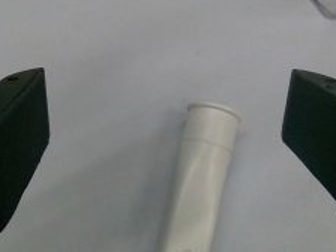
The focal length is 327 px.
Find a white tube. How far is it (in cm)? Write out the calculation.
Pixel: (201, 182)
Endpoints: (174, 181), (221, 192)
Size in the image = √((221 − 174)² + (192 − 181)²) = 48 px
True size ≈ 2.1 cm
Depth = focal length × true size / size in the image = 327 × 2.1 / 48 = 14.3 cm
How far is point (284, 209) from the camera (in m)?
0.16
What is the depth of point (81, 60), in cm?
18.1
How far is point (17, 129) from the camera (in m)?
0.08
